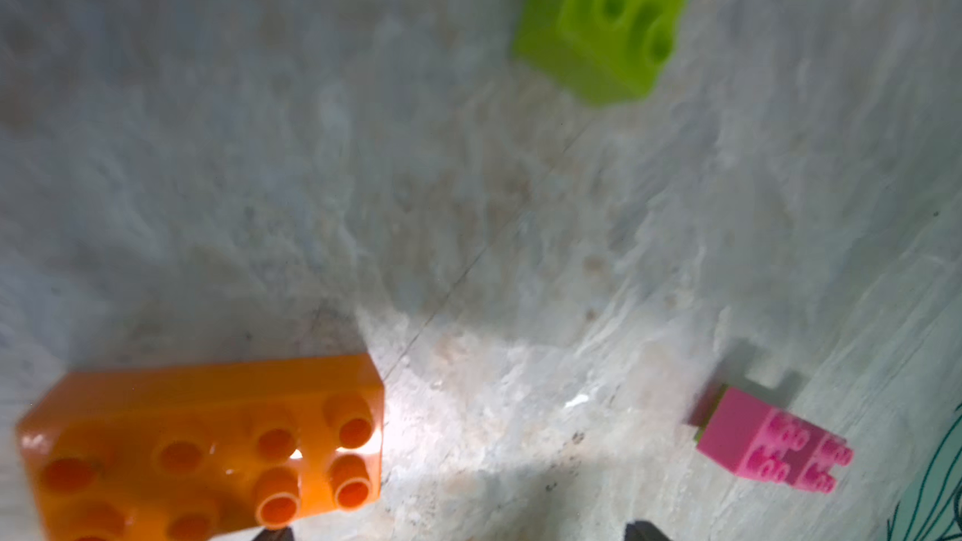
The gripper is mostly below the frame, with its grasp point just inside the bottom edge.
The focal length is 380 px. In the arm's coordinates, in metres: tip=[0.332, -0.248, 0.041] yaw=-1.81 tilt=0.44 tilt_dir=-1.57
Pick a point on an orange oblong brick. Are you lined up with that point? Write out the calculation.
Orange oblong brick: at (167, 456)
Spot straight below the gripper: (415, 449)
Error right in the picture ~ -0.056 m
Error up in the picture ~ 0.032 m
Picture right, in the arm's axes = (cos(yaw), sin(yaw)) = (cos(-1.81), sin(-1.81)) = (-0.237, -0.972)
Picture up, in the arm's axes = (-sin(yaw), cos(yaw)) = (0.972, -0.237)
Move = error right * picture right + error up * picture up = -0.056 * (-0.237, -0.972) + 0.032 * (0.972, -0.237) = (0.044, 0.047) m
Goal = tip + move = (0.332, -0.248) + (0.044, 0.047) = (0.376, -0.201) m
Distance to move = sqrt(0.044**2 + 0.047**2) = 0.064 m
Lined up (within 0.02 m)? 0.064 >= 0.02, so no
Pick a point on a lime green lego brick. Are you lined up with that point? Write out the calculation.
Lime green lego brick: at (597, 25)
Spot straight below the gripper: (415, 449)
Error right in the picture ~ 0.041 m
Error up in the picture ~ 0.108 m
Picture right, in the arm's axes = (cos(yaw), sin(yaw)) = (cos(-1.81), sin(-1.81)) = (-0.237, -0.972)
Picture up, in the arm's axes = (-sin(yaw), cos(yaw)) = (0.972, -0.237)
Move = error right * picture right + error up * picture up = 0.041 * (-0.237, -0.972) + 0.108 * (0.972, -0.237) = (0.095, -0.065) m
Goal = tip + move = (0.332, -0.248) + (0.095, -0.065) = (0.427, -0.313) m
Distance to move = sqrt(0.095**2 + (-0.065)**2) = 0.115 m
Lined up (within 0.02 m)? 0.115 >= 0.02, so no
